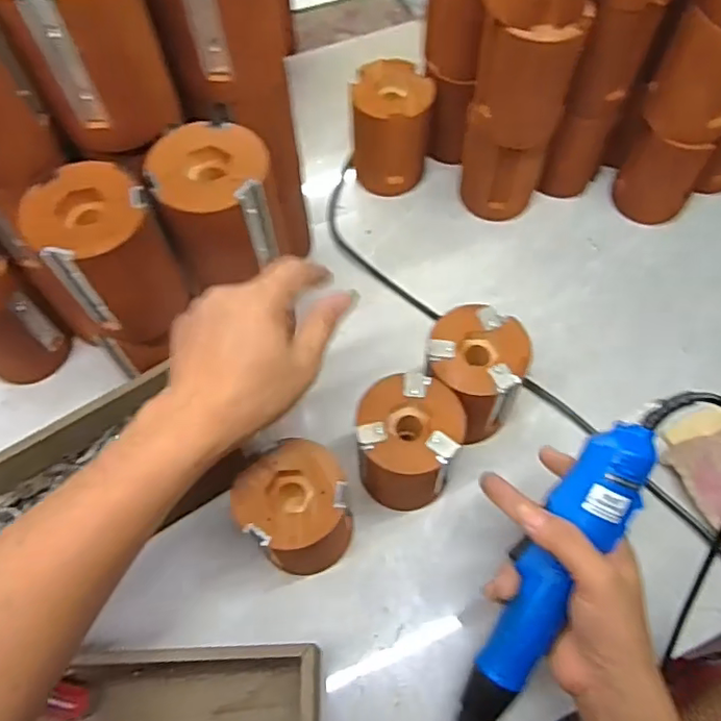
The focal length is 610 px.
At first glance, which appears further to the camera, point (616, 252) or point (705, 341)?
point (616, 252)

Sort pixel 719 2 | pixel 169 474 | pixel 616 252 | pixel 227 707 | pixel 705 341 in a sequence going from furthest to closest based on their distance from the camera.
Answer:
pixel 616 252
pixel 705 341
pixel 719 2
pixel 227 707
pixel 169 474

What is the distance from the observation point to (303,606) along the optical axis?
0.478m

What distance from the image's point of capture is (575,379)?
1.820 ft

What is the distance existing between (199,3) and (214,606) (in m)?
0.417

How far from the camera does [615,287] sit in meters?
0.621

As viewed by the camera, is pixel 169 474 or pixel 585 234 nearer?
pixel 169 474

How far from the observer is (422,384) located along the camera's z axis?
45.2 cm

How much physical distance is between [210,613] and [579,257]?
0.492m

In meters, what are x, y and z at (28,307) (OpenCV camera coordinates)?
(-0.280, -0.042, 0.541)

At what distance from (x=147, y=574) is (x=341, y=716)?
0.622ft

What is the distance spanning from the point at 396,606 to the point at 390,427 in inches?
5.83

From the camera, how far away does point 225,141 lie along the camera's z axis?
1.412ft

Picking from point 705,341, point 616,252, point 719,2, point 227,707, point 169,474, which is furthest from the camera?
point 616,252

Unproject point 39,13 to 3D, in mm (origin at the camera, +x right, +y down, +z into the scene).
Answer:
(-172, -185, 362)

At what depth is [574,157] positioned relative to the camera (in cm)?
63.1

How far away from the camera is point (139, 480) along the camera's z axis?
0.321 meters

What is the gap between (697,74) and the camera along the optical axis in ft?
1.713

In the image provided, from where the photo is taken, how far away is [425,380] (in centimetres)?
45.4

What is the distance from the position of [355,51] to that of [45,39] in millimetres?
495

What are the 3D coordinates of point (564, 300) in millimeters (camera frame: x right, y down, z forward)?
(205, -58, 616)

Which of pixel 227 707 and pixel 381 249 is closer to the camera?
pixel 227 707

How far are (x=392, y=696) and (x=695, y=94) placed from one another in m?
0.551
